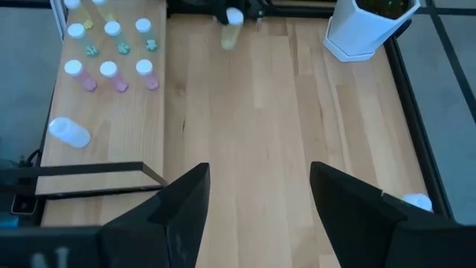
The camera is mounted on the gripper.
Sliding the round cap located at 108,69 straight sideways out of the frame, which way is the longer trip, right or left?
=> right
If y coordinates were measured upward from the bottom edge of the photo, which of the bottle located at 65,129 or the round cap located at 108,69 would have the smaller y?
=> the bottle
